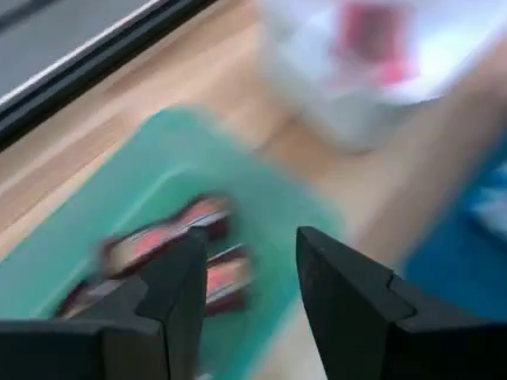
Would moving the gripper 30 cm in its pointing direction leave it still before the green tray at pixel column 181, row 161? Return a boolean. -> False
Relative to my fingertips, how far to the side is the green tray at pixel column 181, row 161? Tell me briefly. -> 4 cm to the left.
